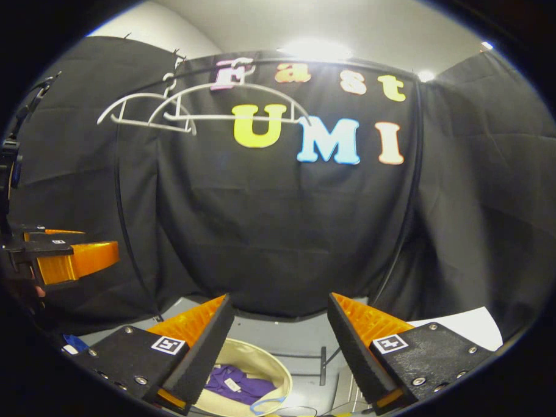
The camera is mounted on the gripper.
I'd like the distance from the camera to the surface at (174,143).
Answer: 40.0 inches, roughly.
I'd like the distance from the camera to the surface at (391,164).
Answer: 39.4 inches, roughly.
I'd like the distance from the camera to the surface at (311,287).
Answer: 42.5 inches, roughly.
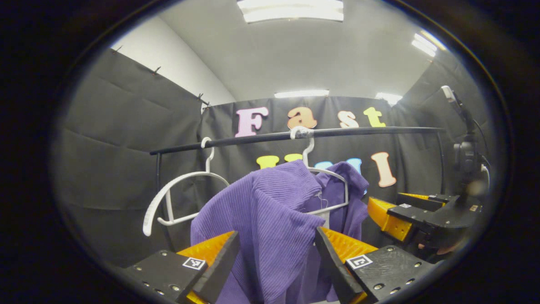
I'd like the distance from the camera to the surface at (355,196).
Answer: 11.1 inches, roughly.
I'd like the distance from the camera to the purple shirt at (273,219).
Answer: 6.3 inches, roughly.
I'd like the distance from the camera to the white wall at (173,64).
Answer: 37.8 inches, roughly.
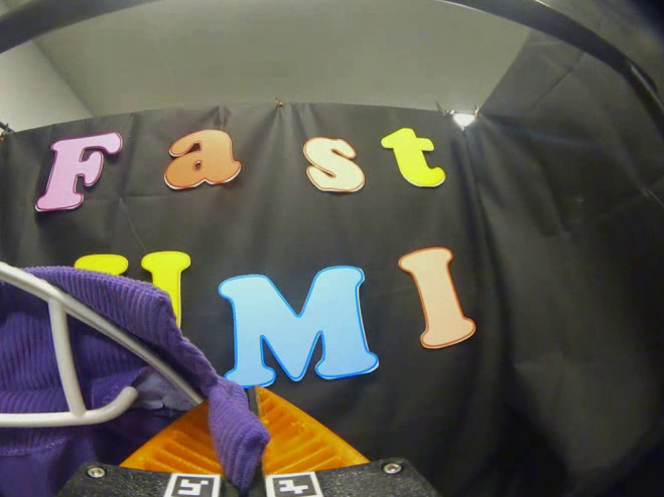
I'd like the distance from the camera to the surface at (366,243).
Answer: 34.3 inches, roughly.
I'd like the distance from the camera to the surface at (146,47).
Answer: 57.5 inches, roughly.
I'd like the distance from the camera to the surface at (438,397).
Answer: 28.3 inches, roughly.
